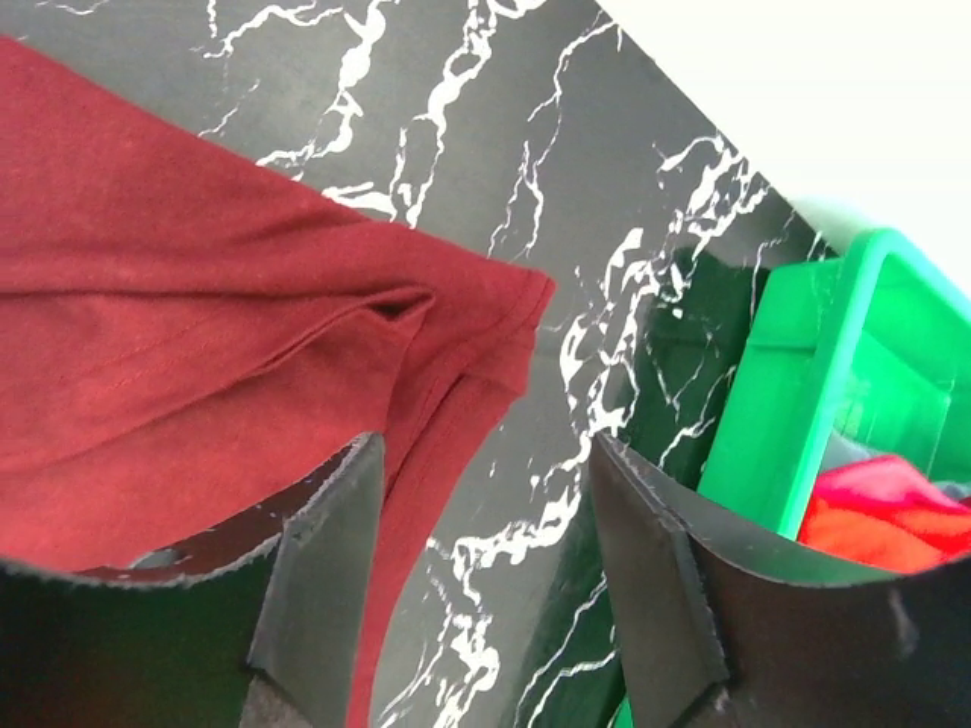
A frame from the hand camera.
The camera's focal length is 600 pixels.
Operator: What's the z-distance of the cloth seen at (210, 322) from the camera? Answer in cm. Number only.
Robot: 19.0
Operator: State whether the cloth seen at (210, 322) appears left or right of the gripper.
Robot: left
